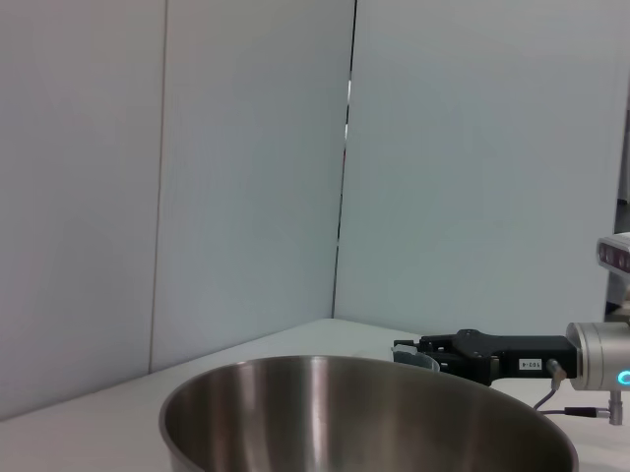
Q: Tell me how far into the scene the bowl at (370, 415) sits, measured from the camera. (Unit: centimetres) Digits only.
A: 41.7
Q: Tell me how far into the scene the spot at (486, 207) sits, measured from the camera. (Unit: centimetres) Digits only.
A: 90.3
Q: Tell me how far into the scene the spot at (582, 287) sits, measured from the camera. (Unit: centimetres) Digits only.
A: 84.0
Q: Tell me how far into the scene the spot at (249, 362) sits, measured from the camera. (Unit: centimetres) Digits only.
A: 40.4
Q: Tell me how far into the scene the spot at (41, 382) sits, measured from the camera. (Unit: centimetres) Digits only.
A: 54.4
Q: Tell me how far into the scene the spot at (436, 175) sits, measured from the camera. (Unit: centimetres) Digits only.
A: 94.2
